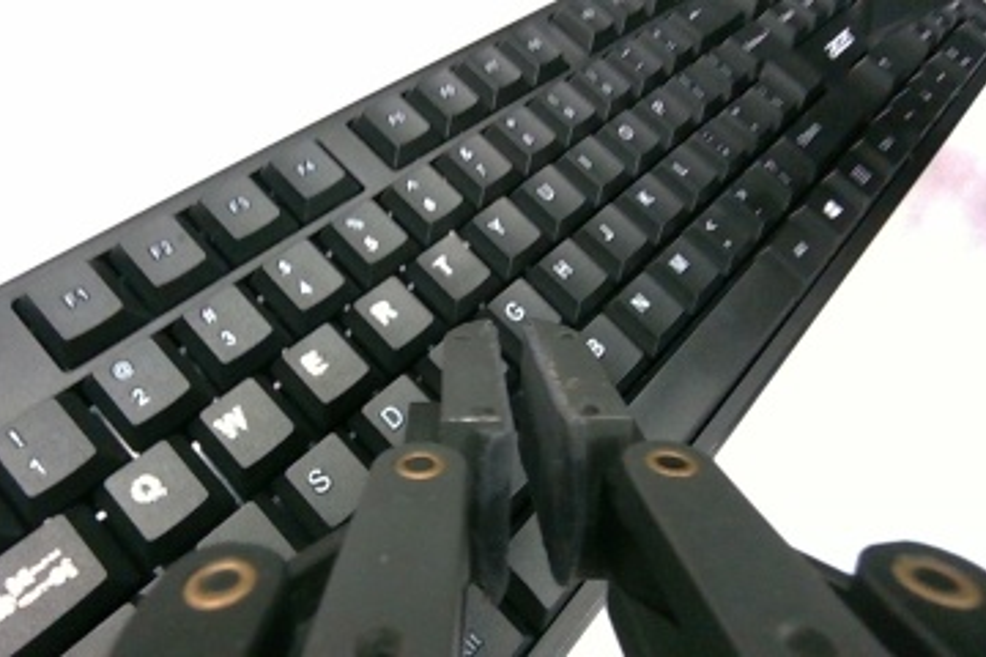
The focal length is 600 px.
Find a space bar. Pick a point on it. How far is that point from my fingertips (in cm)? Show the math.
Where the fingertips would meet: at (510, 368), depth ≈ 11.4 cm
Space bar: at (675, 403), depth ≈ 14.0 cm
Forward = object depth − fingertip depth = 14.0 − 11.4 = 2.6 cm
Right of the fingertips ≈ 4.1 cm
Down from the fingertips ≈ 1.0 cm
Total distance = √(forward² + right² + down²) = √(2.6² + 4.1² + 1.0²) = 5.0 cm
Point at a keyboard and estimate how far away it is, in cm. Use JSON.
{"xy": [631, 176], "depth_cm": 17.1}
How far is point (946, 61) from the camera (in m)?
0.239
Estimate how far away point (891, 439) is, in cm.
17.1
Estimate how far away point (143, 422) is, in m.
0.109
